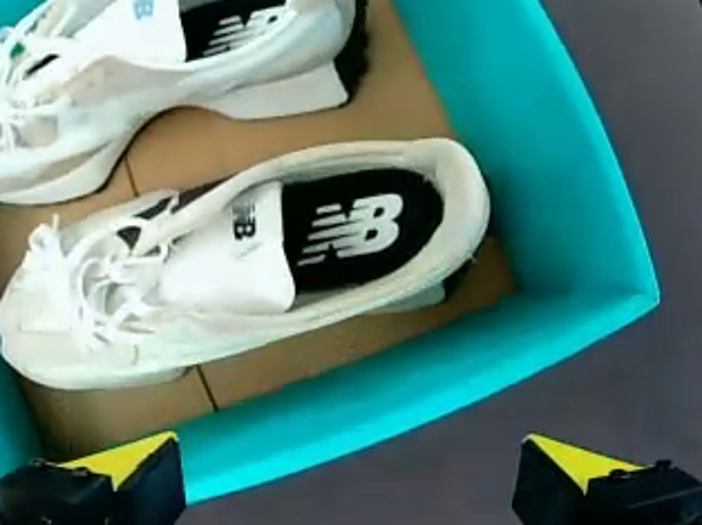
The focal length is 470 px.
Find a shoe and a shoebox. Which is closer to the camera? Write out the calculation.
Shoe: pixel (168, 282), depth ≈ 18.7 cm
Shoebox: pixel (188, 148), depth ≈ 28.5 cm
Compare the depths: 18.7 < 28.5
Closer to the camera: shoe
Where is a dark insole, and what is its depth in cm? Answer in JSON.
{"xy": [356, 224], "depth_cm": 24.6}
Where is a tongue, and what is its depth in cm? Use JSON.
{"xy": [226, 269], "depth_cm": 18.3}
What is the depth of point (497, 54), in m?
0.198
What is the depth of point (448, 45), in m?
0.245
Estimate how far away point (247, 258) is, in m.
0.183
